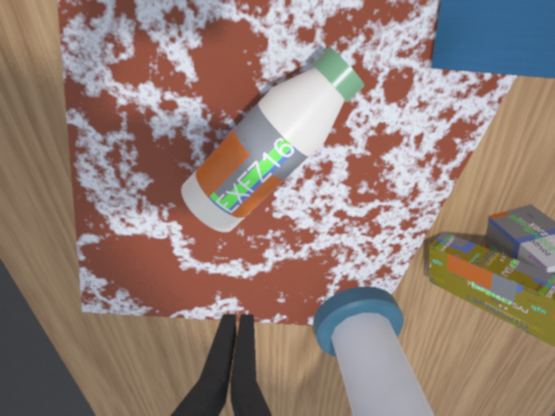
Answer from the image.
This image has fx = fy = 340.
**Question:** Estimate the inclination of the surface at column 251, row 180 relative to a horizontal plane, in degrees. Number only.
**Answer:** 0

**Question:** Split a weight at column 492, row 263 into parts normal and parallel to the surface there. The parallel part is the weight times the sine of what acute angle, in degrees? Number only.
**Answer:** 90

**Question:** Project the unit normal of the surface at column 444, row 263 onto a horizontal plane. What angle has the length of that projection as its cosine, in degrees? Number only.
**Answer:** 31

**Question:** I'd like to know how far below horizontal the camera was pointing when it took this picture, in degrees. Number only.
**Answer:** 57

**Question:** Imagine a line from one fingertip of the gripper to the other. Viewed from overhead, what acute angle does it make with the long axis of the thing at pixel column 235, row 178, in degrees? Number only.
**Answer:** 46

